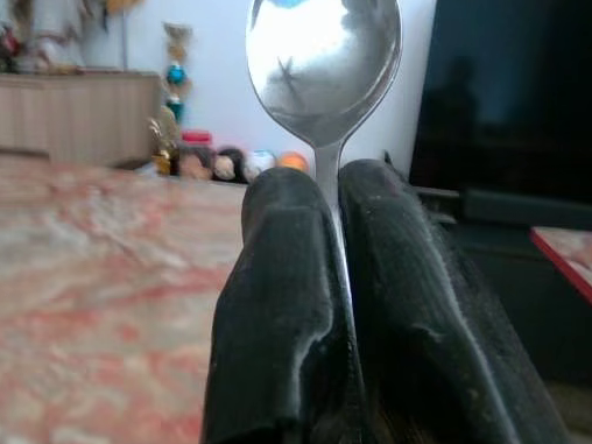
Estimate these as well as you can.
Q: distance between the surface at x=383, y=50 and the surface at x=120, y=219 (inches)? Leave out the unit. 24.3
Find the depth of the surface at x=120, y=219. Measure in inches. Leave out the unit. 26.1
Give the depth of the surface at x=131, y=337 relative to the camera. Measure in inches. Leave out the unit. 15.7
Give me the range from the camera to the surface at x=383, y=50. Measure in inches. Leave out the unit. 4.4
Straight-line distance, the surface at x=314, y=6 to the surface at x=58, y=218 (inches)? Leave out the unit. 24.8
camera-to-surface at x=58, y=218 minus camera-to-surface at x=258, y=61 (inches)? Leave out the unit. 20.8
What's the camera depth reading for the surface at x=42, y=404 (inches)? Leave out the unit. 12.3
